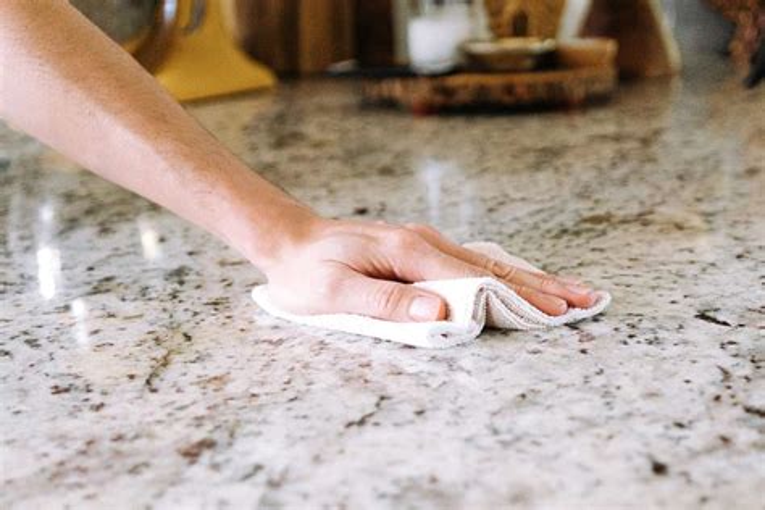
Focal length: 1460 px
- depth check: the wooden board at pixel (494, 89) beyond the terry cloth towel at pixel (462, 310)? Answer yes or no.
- Yes
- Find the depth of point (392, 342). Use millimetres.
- Depth: 858 millimetres.
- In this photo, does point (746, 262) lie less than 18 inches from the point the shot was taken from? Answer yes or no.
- No
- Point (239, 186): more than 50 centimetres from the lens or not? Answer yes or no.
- Yes
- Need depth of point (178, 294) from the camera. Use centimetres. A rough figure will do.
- Its depth is about 98 centimetres.
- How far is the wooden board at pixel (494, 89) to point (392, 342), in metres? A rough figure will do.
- Close to 0.82 metres.
